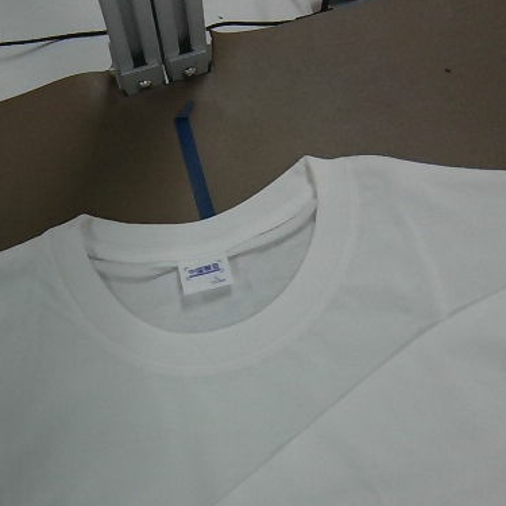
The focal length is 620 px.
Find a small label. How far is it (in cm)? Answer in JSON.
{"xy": [205, 277], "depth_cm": 38.3}
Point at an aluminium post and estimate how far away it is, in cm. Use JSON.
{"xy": [162, 14], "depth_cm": 38.5}
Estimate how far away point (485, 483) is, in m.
0.321
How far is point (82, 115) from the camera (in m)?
0.440
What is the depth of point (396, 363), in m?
0.351
